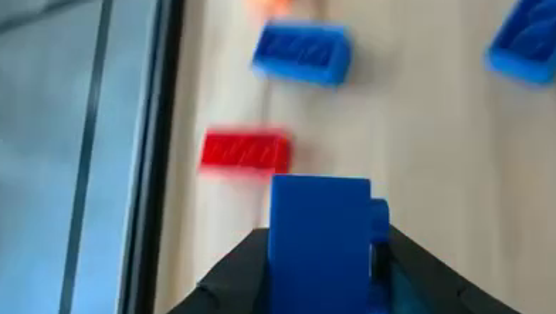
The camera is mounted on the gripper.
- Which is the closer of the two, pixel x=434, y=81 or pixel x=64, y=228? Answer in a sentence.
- It looks like pixel x=434, y=81 is nearer.
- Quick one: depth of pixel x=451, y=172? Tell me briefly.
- 0.259 meters, roughly.
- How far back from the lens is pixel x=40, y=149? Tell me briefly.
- Maybe 2.069 meters.
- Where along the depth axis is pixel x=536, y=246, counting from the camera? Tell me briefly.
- 0.228 meters from the camera.
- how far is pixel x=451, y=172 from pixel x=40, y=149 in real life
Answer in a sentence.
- My estimate is 2.157 meters.
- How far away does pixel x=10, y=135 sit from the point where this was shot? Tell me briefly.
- Roughly 2.223 meters.
